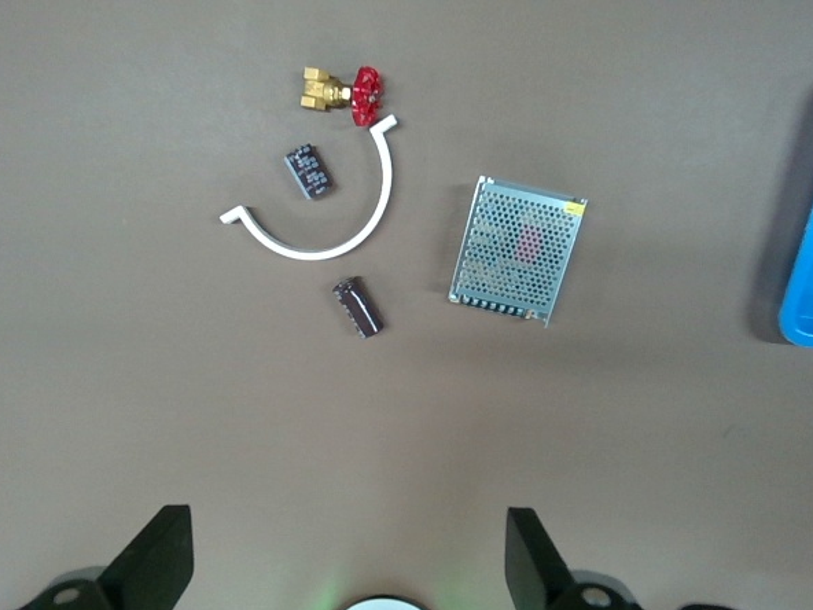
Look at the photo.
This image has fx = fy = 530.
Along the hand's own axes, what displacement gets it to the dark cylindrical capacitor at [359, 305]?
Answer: 14mm left, 59mm up and 396mm forward
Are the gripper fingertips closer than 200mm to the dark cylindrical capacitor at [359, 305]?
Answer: Nope
